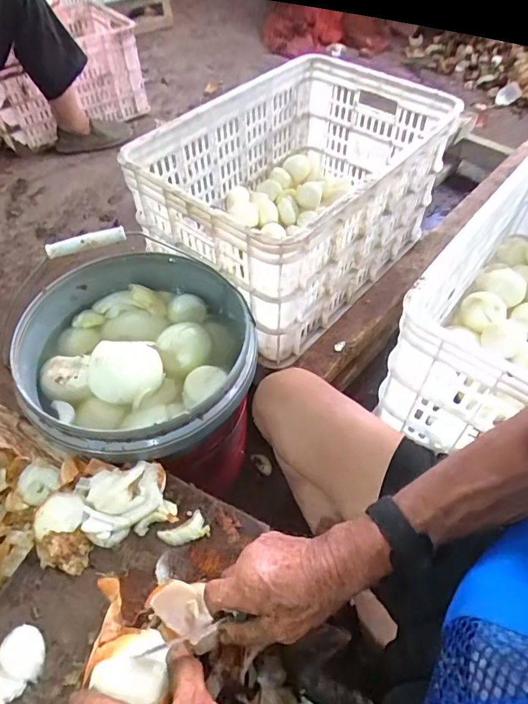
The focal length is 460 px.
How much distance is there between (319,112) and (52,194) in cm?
78.0

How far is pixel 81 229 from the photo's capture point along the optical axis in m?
1.196

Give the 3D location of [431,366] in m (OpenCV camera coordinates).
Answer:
(0.193, 0.017, 0.531)

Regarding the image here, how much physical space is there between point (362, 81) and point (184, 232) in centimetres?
46.5

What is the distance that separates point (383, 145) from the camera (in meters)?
0.929

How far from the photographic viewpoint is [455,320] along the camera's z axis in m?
0.787

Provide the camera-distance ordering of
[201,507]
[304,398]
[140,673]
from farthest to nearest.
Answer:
1. [304,398]
2. [201,507]
3. [140,673]

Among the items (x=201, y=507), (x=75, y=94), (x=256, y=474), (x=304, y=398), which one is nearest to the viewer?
(x=201, y=507)

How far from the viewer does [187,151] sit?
77.2 cm

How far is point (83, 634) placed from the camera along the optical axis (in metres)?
0.448

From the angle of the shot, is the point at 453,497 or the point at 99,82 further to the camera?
the point at 99,82

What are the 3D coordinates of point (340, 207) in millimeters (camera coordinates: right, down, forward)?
(104, -196, 626)

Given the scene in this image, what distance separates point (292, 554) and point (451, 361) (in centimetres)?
26.8

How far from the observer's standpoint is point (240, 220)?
36.07 inches

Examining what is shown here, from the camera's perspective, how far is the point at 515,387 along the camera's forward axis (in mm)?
462

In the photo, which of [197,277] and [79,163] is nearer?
[197,277]

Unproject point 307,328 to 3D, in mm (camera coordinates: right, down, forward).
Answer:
(74, -40, 794)

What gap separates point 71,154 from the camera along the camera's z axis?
135.4 cm

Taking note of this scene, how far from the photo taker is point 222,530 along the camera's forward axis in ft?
1.651

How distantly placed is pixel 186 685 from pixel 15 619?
212 mm

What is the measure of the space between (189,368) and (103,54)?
110.4 centimetres

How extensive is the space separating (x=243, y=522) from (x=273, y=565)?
0.395ft

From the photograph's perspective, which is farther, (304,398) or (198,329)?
(198,329)
